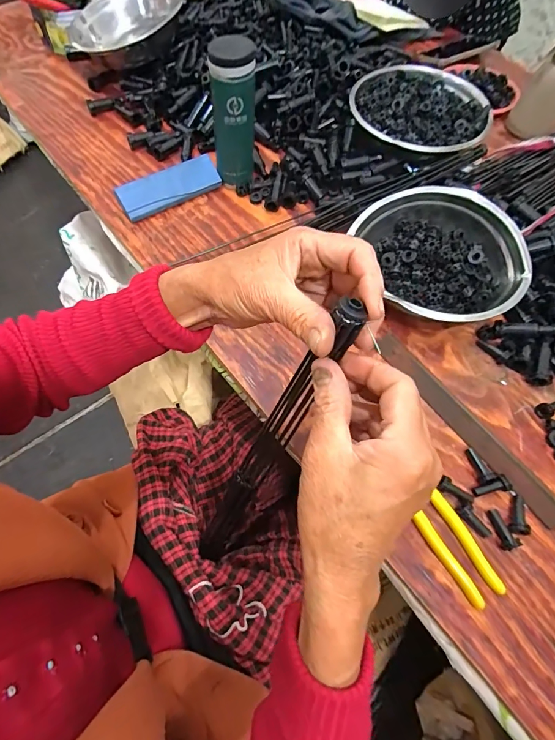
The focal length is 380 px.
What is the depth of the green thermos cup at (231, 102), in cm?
54.8
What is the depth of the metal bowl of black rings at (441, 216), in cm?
50.0
